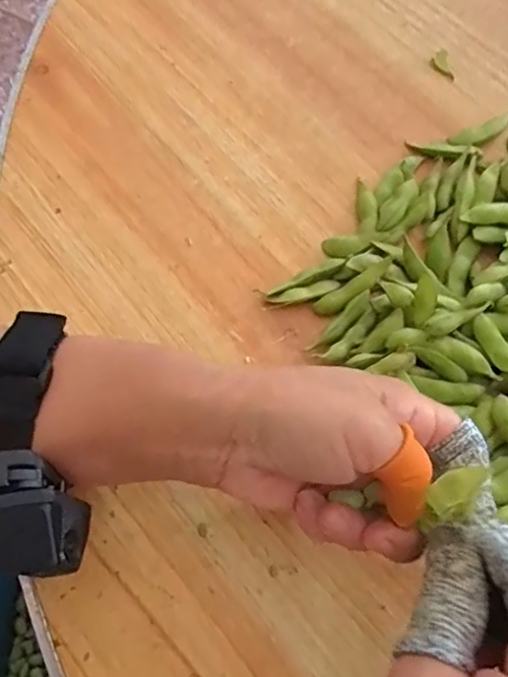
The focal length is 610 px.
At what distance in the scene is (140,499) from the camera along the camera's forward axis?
286 mm

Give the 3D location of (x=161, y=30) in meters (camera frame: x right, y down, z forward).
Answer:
(-0.062, -0.209, 0.417)

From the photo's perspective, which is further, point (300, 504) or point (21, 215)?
point (21, 215)

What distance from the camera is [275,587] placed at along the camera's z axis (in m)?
0.272

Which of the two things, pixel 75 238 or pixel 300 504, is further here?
pixel 75 238

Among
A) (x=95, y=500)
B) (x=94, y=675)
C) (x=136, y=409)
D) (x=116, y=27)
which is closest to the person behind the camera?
(x=136, y=409)

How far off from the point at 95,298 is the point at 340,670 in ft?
0.708

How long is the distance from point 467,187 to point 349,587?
22.3 centimetres

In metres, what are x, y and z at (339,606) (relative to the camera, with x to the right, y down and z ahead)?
(0.038, 0.120, 0.269)

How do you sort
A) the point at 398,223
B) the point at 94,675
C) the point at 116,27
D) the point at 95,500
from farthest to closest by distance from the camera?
the point at 116,27
the point at 398,223
the point at 95,500
the point at 94,675

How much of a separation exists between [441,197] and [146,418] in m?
0.221

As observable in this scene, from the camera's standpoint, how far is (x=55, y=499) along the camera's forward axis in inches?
8.52

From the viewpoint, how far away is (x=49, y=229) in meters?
0.344

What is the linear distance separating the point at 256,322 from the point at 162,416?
107 mm

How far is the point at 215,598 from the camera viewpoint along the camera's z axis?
0.270 meters

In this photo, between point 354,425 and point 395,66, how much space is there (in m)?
0.293

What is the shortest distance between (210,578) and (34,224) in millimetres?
214

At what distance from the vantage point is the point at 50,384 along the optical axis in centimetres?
23.9

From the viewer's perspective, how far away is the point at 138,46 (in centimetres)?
40.9

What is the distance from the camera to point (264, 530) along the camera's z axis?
0.927ft

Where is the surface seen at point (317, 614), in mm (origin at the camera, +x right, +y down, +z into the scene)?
(28, 122, 268)

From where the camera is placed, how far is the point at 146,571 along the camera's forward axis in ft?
0.900

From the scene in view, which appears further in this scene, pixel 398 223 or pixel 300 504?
pixel 398 223
